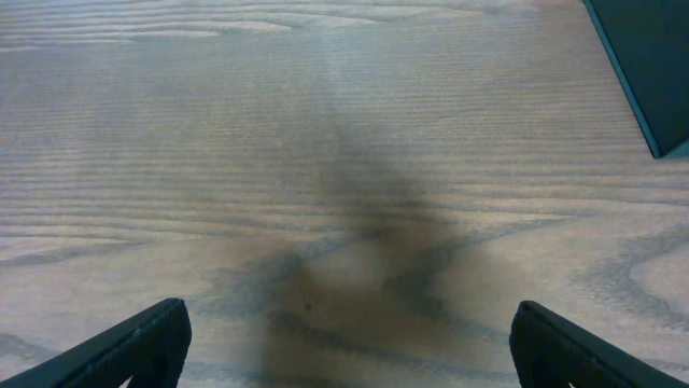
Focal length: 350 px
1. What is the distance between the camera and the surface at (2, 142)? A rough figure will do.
Roughly 25 cm.
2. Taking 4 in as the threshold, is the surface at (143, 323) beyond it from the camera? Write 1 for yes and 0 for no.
0
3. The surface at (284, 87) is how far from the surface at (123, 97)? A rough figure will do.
That's roughly 13 cm.
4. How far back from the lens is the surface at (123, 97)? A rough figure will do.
Maybe 27 cm.
